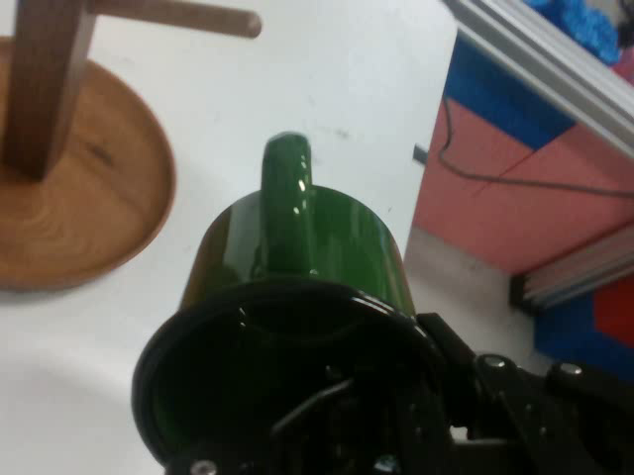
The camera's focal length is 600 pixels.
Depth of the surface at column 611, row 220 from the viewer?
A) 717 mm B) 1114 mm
B

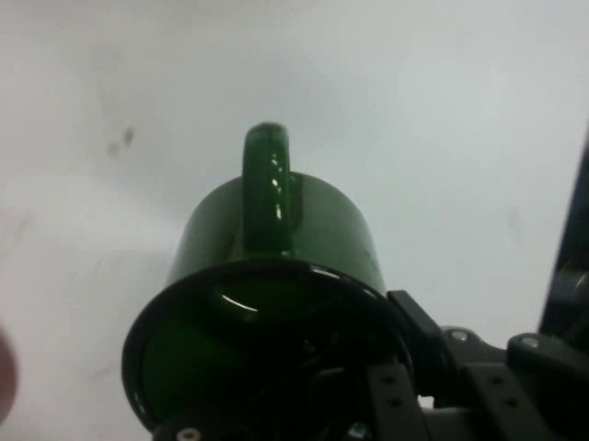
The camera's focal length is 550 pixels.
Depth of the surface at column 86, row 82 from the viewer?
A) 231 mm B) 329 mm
B

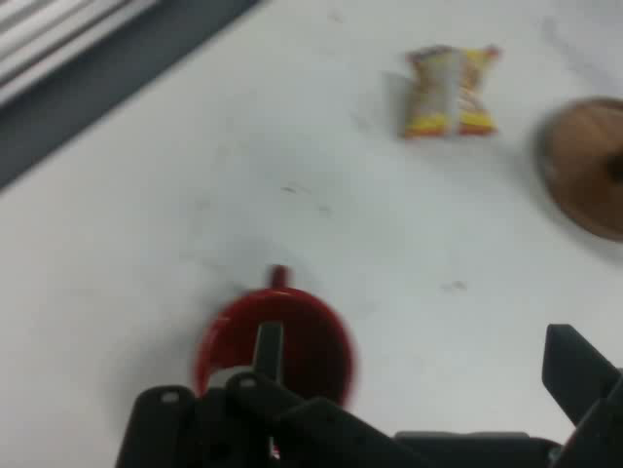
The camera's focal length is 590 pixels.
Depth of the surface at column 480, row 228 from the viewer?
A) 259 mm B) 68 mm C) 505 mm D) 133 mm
C

